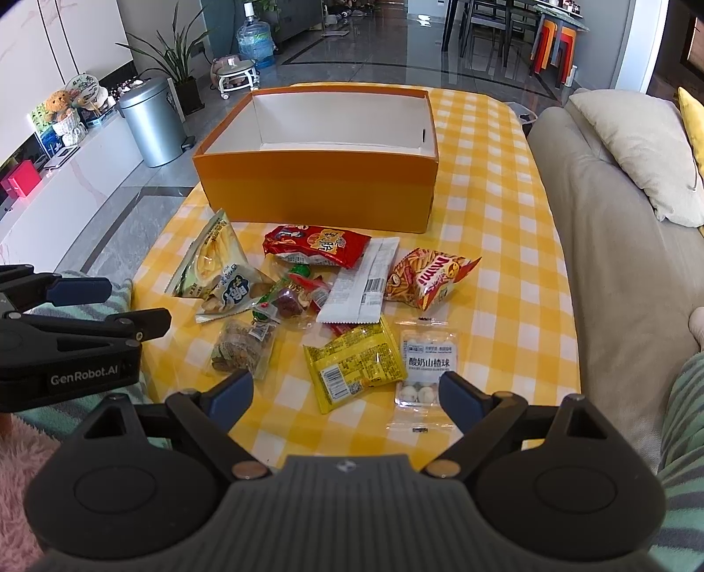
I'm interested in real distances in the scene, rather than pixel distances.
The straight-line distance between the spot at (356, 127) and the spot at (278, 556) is 568 millimeters.
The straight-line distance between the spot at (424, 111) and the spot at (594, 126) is 486 millimeters.
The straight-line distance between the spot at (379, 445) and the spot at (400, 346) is 96 millimeters.
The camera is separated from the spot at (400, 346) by 311 millimeters.
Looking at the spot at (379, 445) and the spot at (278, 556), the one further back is the spot at (379, 445).
